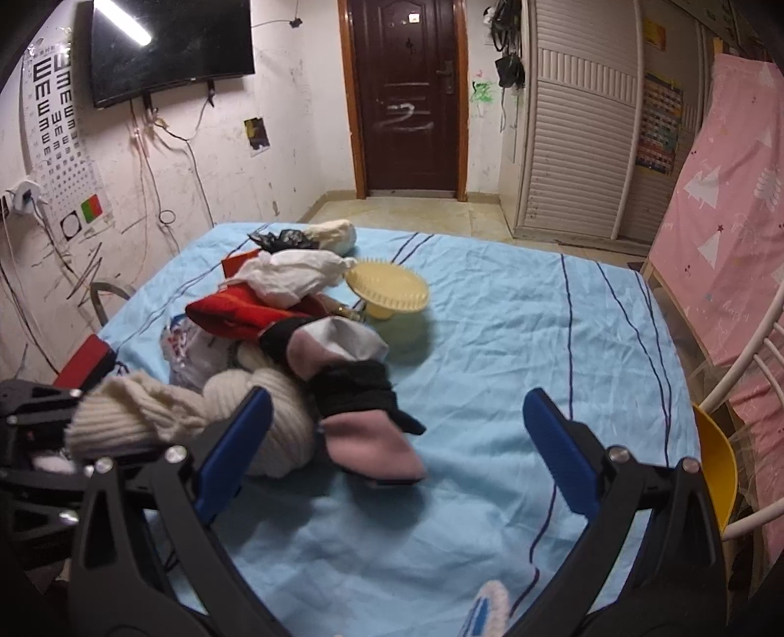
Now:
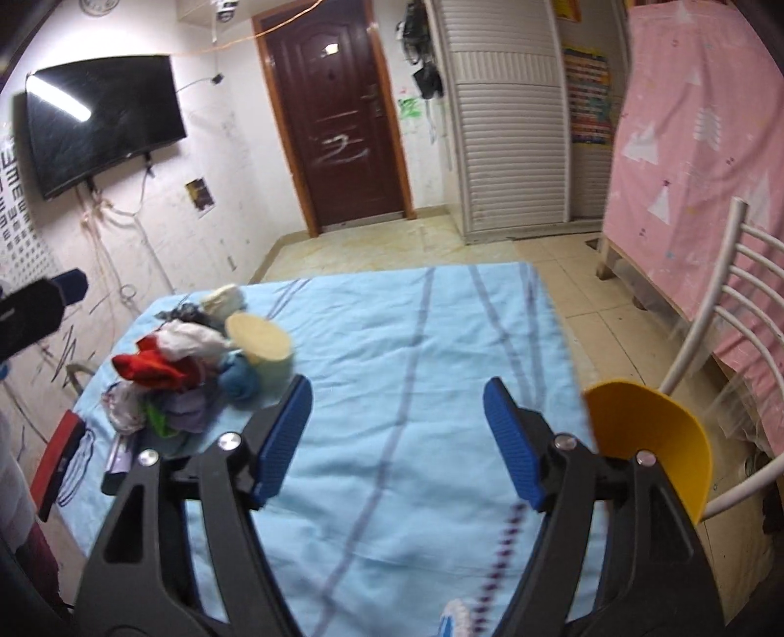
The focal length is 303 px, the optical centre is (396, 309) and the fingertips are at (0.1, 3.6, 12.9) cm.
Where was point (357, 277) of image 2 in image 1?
[490, 244]
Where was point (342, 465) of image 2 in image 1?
[523, 441]
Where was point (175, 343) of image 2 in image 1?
[293, 276]
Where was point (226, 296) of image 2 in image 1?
[345, 231]
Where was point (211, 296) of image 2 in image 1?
[322, 227]
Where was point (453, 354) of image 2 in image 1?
[604, 341]
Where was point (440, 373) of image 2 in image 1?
[594, 357]
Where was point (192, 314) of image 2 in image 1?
[301, 243]
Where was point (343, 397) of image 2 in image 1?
[510, 368]
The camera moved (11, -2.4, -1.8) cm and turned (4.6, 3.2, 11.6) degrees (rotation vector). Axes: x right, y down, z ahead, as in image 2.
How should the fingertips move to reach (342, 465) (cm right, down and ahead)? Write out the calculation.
Same point in image 1: (523, 441)
Lens distortion: too large to triangulate
Depth by eye ≈ 16.3 cm
Right of the camera ≈ -3.3 cm
Down from the camera ≈ 9.4 cm
From the fingertips = (right, down, depth) − fingertips = (-3.3, 9.4, 16.3) − (0.1, 3.6, 12.9) = (-3.4, 5.8, 3.4) cm
Between the fingers? no
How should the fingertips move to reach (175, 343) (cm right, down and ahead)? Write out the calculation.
Same point in image 1: (293, 276)
Lens distortion: too large to triangulate
Depth by eye ≈ 19.2 cm
Right of the camera ≈ -17.6 cm
Down from the camera ≈ 2.7 cm
From the fingertips = (right, down, depth) − fingertips = (-17.6, 2.7, 19.2) − (0.1, 3.6, 12.9) = (-17.7, -0.9, 6.3) cm
Between the fingers? no
